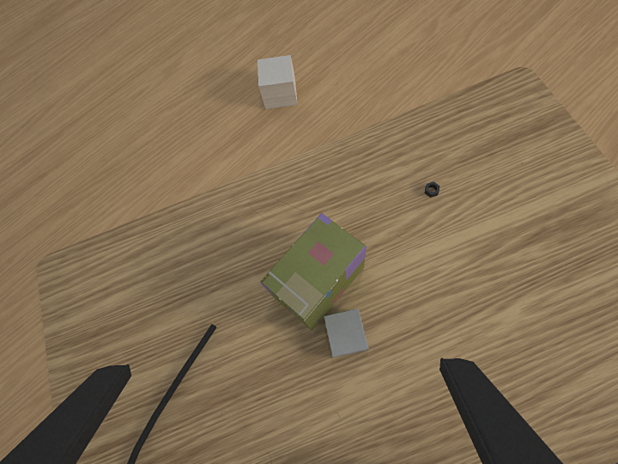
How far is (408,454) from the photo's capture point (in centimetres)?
30.4

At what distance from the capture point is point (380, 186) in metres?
0.391

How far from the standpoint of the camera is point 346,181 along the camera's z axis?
0.397m

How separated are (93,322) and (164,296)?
0.234ft

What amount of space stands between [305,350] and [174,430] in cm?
12.9

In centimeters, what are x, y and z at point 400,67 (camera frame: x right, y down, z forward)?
(10.5, -19.0, 44.4)

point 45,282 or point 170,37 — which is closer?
point 45,282

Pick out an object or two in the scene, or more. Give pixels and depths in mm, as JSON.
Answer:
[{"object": "box", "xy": [316, 271], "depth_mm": 299}, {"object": "cube", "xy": [277, 82], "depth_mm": 407}, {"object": "nut", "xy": [433, 186], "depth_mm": 381}, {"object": "block", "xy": [346, 332], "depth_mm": 327}]

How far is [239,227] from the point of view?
0.390m

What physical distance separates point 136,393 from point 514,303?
34.3 cm

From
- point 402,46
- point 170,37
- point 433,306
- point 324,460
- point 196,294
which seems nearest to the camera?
point 324,460

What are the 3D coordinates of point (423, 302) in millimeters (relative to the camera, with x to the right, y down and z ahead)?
(103, 63, 345)

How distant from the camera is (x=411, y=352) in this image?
0.331 metres

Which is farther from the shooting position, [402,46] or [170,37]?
[170,37]

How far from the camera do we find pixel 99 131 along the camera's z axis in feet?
1.490

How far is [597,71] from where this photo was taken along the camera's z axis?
1.362 ft

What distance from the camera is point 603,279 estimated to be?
1.105 feet

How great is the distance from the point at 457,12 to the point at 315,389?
1.500 ft
